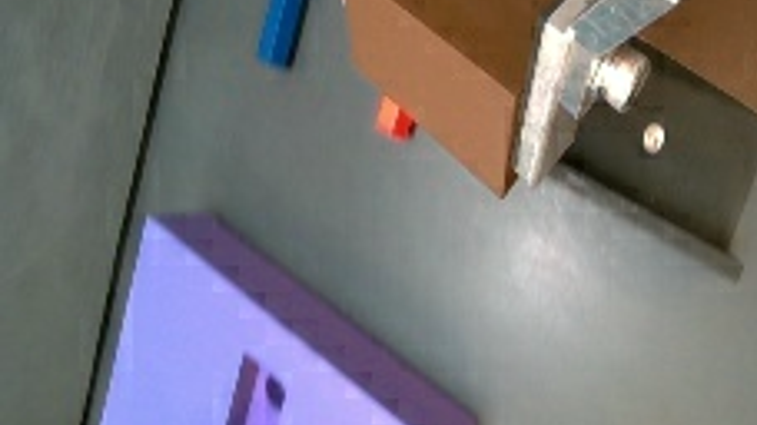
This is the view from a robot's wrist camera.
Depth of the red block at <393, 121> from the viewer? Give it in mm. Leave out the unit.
312
